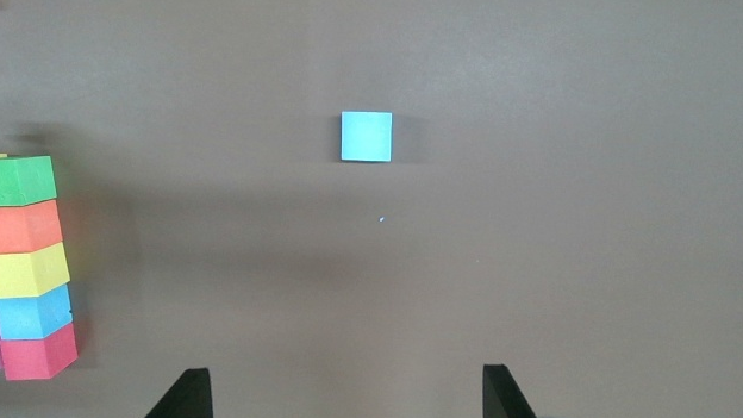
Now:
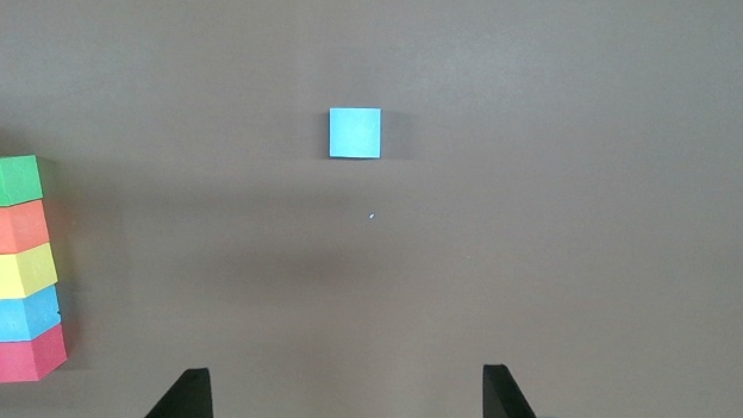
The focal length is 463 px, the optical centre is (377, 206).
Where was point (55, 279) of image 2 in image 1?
[67, 278]
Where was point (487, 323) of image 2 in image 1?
[495, 327]
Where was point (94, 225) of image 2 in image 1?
[107, 225]
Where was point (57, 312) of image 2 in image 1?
[69, 311]
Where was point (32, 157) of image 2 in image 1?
[47, 158]
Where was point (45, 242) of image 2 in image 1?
[59, 241]
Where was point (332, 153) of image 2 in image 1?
[344, 156]
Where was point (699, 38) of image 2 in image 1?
[710, 45]
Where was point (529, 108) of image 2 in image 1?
[539, 114]
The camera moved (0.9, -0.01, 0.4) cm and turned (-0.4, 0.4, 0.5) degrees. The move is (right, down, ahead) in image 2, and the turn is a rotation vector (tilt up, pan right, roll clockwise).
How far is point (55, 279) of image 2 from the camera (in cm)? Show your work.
In image 1: (67, 278)
Lens distortion: small
With the camera's turn undone = (67, 278) rotated by (0.4, -0.4, -0.5) degrees = (63, 278)
Parallax in x = 63 − 55 = 8 px, too small to triangulate
Depth by eye ≈ 65.8 cm
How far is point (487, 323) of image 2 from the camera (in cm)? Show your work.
In image 1: (495, 327)
Lens distortion: small
With the camera's turn undone = (495, 327) rotated by (0.4, -0.4, -0.5) degrees = (492, 322)
Parallax in x = 492 − 487 = 5 px, too small to triangulate
Depth by eye ≈ 65.9 cm
